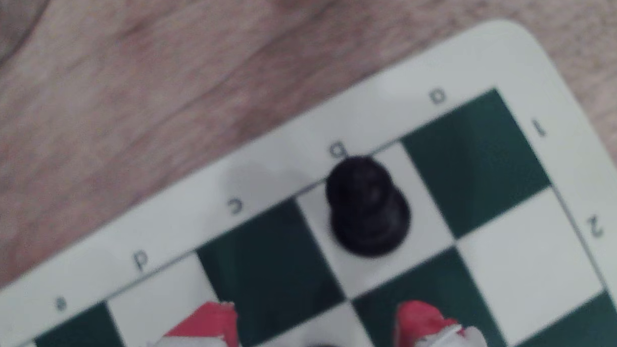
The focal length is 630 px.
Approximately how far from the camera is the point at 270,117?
0.681 ft

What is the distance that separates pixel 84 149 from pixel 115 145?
0.01 m

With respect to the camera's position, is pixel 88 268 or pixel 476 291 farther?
pixel 88 268

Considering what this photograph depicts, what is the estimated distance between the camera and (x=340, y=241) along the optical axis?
0.19 metres

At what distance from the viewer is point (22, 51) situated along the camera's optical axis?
23.2cm

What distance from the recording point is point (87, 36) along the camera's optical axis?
0.746 ft

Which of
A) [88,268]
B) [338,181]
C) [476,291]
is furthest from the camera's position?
[88,268]

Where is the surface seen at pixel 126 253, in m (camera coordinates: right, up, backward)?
(-0.063, -0.027, -0.204)

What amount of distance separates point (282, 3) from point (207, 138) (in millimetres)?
55

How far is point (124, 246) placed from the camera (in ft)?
0.67

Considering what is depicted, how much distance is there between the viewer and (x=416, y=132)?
198 mm

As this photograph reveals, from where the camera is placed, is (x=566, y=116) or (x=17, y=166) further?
(x=17, y=166)

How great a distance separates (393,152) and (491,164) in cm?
3.2

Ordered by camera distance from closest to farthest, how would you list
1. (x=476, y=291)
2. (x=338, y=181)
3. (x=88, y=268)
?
(x=338, y=181)
(x=476, y=291)
(x=88, y=268)

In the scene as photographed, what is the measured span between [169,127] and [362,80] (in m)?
0.07

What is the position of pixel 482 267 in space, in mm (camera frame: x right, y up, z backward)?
(54, -29, -186)

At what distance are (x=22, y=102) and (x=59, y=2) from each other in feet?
0.15

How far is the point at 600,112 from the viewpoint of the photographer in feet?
0.63

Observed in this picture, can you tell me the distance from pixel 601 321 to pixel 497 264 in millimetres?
40

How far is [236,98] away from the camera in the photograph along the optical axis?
21.1 centimetres

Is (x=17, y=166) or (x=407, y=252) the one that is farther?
(x=17, y=166)

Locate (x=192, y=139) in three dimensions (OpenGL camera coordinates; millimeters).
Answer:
(-39, 12, -210)

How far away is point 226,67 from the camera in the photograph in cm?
21.4
